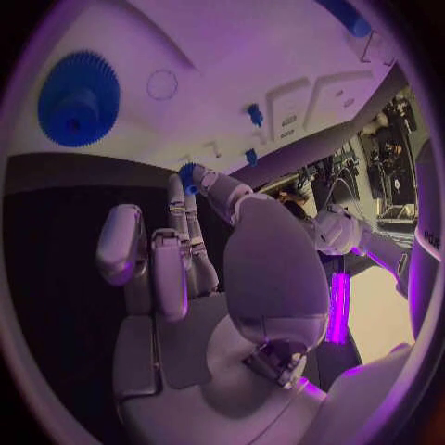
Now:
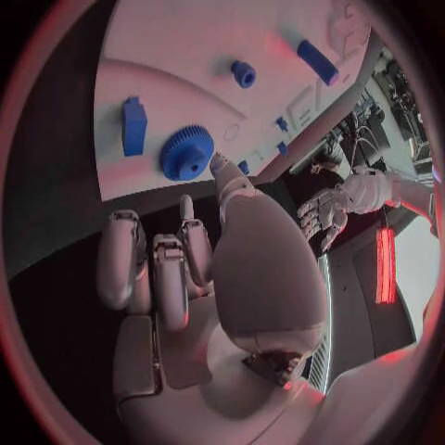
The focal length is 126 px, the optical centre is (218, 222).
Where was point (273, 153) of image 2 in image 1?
[237, 159]
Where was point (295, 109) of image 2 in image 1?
[279, 102]
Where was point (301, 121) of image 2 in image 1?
[282, 131]
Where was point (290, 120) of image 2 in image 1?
[268, 117]
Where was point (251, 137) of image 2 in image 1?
[205, 115]
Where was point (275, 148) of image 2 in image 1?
[242, 154]
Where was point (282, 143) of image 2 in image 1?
[252, 150]
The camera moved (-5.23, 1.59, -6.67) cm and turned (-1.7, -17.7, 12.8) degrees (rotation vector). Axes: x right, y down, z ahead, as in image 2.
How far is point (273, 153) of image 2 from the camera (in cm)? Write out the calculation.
Same point in image 1: (237, 159)
Lens distortion: too large to triangulate
Depth ≈ 30.7 cm
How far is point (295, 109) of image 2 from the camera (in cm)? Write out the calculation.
Same point in image 1: (279, 102)
Lens distortion: too large to triangulate
Depth ≈ 16.4 cm
